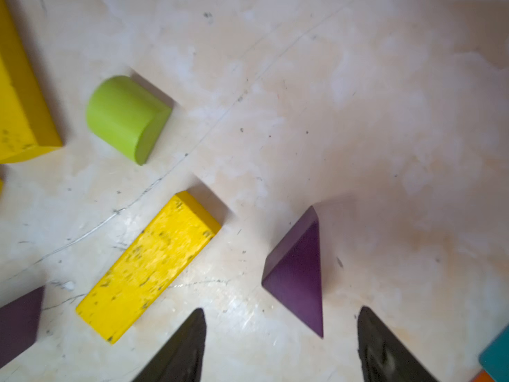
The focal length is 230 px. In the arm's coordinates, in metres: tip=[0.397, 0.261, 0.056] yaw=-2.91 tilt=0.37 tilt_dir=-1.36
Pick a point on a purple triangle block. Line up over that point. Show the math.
Purple triangle block: at (291, 271)
Where the gripper would land: (277, 300)
Offset right in the picture ≈ 0.006 m
Offset up in the picture ≈ 0.014 m
Picture right, in the arm's axes = (cos(yaw), sin(yaw)) = (cos(-2.91), sin(-2.91)) = (-0.973, -0.230)
Picture up, in the arm's axes = (-sin(yaw), cos(yaw)) = (0.230, -0.973)
Move = offset right × picture right + offset up × picture up = 0.006 × (-0.973, -0.230) + 0.014 × (0.230, -0.973) = (-0.003, -0.015) m
Goal = tip + move = (0.397, 0.261) + (-0.003, -0.015) = (0.394, 0.246) m
Length of the move = √((-0.003)² + (-0.015)²) = 0.015 m
Lined up before the move (within 0.02 m)? 0.015 < 0.02, so yes
